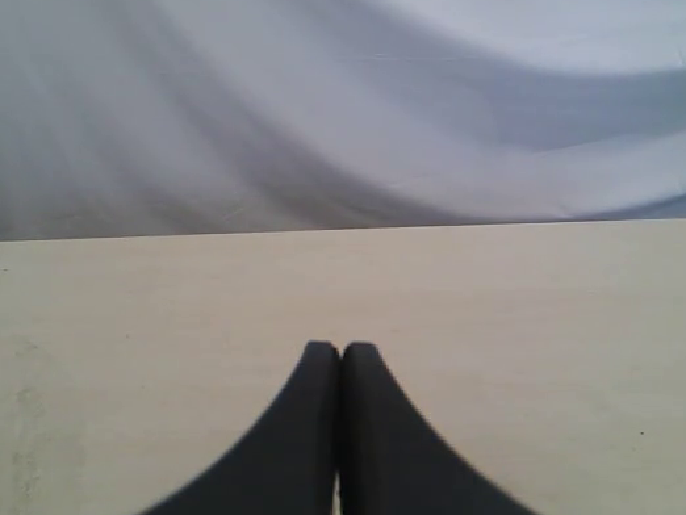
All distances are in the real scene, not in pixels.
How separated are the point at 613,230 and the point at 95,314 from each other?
1.675ft

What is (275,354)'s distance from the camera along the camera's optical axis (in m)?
0.504

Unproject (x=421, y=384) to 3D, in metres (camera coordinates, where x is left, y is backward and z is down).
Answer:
(-0.056, -0.469, 0.090)

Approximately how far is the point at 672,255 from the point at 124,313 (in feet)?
1.662

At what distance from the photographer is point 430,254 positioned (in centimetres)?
64.3

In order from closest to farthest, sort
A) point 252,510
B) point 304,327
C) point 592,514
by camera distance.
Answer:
point 252,510, point 592,514, point 304,327

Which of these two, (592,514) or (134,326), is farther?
(134,326)

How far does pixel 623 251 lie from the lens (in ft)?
2.091

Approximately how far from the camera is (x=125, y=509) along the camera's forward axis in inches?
14.86

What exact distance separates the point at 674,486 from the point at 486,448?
10.5cm

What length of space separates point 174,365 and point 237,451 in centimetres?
43.3

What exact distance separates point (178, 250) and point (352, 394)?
0.590 meters

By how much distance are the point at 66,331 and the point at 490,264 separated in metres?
0.383

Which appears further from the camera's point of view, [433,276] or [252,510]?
[433,276]

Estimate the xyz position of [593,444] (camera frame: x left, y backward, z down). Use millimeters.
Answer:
(-155, -416, 116)

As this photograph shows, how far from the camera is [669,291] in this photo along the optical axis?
57.1 cm

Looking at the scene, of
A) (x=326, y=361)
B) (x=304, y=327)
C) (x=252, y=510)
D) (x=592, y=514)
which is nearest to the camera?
(x=252, y=510)

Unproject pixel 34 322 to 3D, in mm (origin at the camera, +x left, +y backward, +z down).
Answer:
(262, -550, 55)

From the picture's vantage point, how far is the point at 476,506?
69 mm

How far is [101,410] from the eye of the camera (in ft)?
1.478

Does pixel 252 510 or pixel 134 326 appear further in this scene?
pixel 134 326

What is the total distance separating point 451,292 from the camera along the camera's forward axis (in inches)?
22.74

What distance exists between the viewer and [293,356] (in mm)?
500
